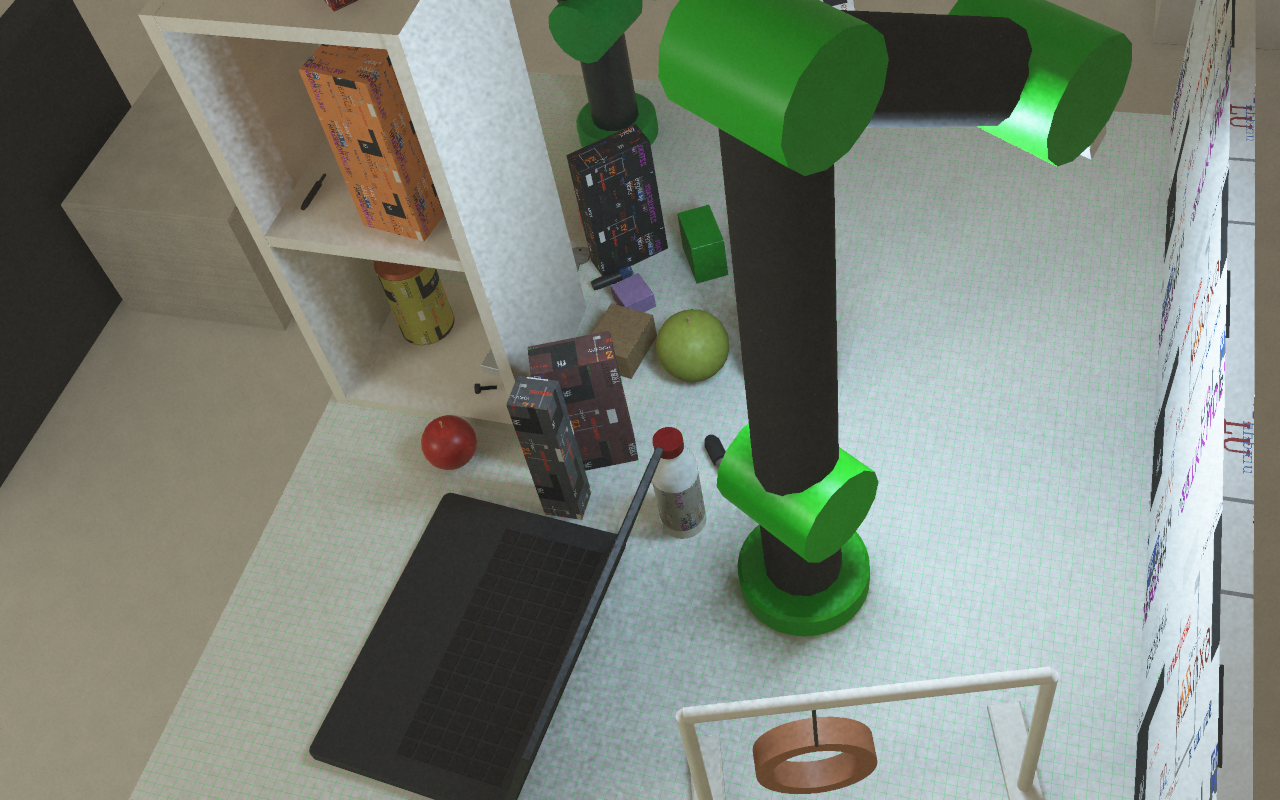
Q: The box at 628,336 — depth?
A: About 5.0 ft
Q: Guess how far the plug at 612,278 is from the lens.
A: About 5.3 ft
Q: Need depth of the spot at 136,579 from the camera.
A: About 8.4 ft
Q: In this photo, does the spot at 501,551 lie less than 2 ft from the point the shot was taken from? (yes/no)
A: No
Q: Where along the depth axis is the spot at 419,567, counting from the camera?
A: About 4.6 ft
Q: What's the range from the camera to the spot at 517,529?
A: About 4.7 ft
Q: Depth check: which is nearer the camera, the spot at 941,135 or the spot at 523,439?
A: The spot at 523,439
